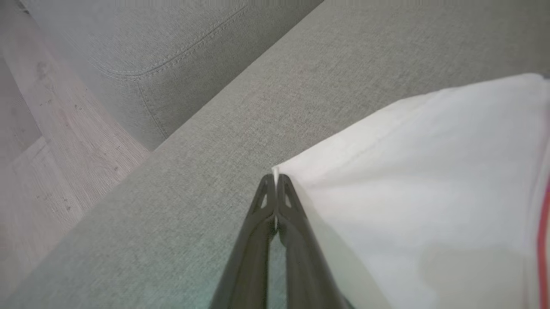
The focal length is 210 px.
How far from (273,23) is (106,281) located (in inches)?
12.83

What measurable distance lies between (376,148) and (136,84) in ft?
0.86

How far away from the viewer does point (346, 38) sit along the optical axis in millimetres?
160

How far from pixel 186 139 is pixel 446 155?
6.23 inches

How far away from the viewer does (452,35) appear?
0.460 ft

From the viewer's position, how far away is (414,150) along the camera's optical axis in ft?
0.36

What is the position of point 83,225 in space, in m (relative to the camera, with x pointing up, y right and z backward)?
(-0.041, -0.127, -0.134)

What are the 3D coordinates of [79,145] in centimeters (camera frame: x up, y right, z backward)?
(5.6, -59.9, -62.0)

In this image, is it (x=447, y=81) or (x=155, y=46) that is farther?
(x=155, y=46)

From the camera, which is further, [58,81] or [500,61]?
[58,81]

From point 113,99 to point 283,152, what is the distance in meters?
0.27

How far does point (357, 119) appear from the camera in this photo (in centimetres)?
12.4

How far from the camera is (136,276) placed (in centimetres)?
10.7

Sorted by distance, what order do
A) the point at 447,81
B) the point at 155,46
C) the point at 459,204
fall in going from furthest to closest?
1. the point at 155,46
2. the point at 447,81
3. the point at 459,204

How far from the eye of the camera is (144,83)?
0.24 meters

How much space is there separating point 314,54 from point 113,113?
29.9cm

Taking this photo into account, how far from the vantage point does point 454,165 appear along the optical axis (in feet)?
0.34

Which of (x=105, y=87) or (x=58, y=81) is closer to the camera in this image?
(x=105, y=87)

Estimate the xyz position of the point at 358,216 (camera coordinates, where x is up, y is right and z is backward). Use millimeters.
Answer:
(-26, 40, -101)

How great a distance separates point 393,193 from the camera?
102mm

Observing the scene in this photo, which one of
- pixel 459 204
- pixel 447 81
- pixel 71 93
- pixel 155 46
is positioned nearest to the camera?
pixel 459 204

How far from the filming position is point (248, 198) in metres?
0.11

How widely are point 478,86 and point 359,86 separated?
0.07 metres
